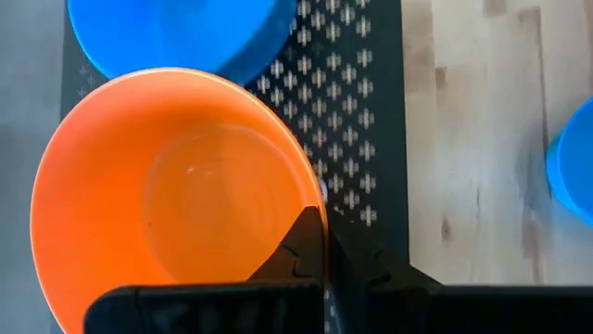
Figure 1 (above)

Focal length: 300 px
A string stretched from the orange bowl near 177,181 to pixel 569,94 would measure 318 millimeters.
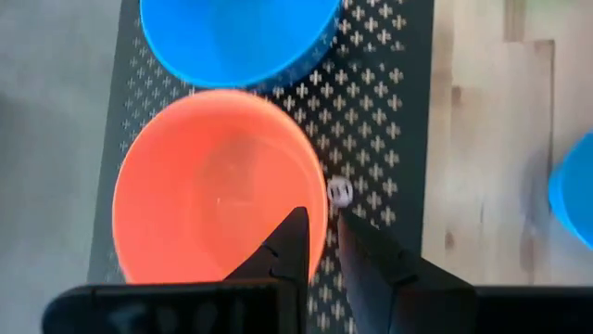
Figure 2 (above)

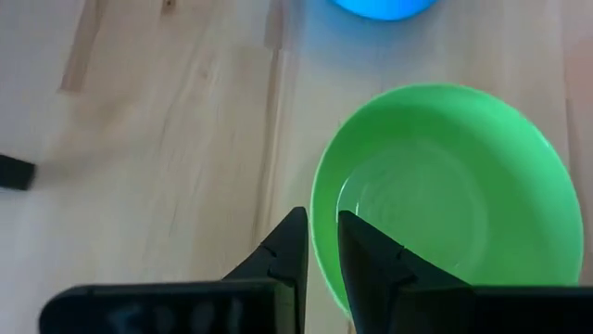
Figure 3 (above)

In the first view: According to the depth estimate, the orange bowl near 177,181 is 142 millimeters from the camera.
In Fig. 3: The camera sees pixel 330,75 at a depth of 183 millimeters.
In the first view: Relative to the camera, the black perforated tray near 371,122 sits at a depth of 152 millimeters.
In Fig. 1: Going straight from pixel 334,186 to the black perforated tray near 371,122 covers 37 millimeters.
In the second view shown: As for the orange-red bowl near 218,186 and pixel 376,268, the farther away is the orange-red bowl near 218,186.
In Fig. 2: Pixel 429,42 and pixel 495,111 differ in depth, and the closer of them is pixel 429,42.
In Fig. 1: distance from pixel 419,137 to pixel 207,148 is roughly 219 millimeters
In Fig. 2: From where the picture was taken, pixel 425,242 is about 301 millimeters away.
